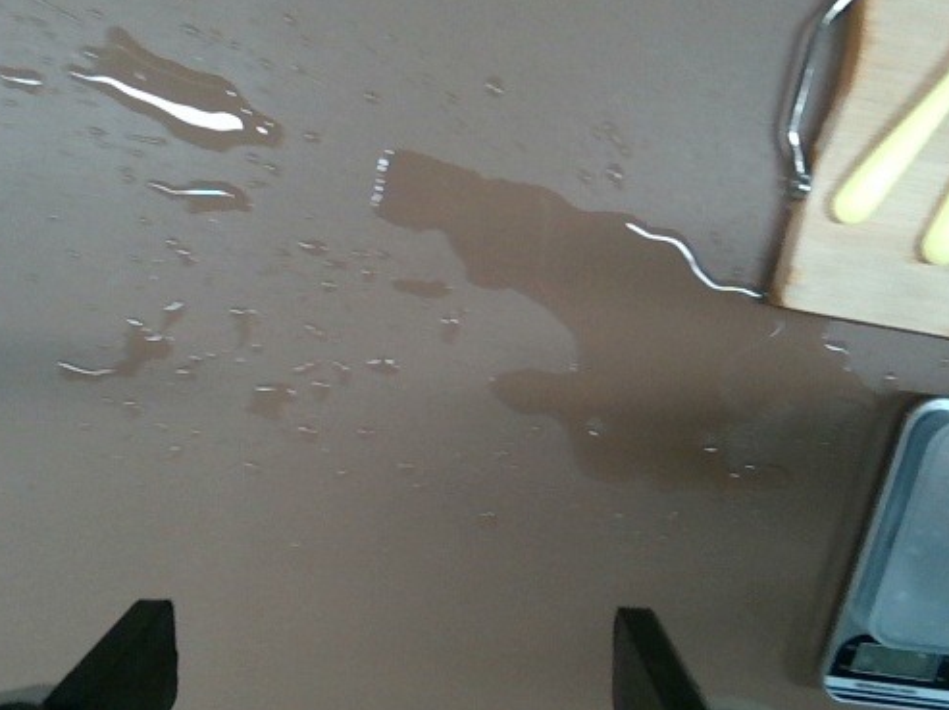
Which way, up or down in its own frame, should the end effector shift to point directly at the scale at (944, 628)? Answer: Down
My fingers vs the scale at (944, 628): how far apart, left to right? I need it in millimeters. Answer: 307 millimeters right
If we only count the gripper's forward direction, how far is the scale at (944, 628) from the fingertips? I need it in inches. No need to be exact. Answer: Approximately 10 inches
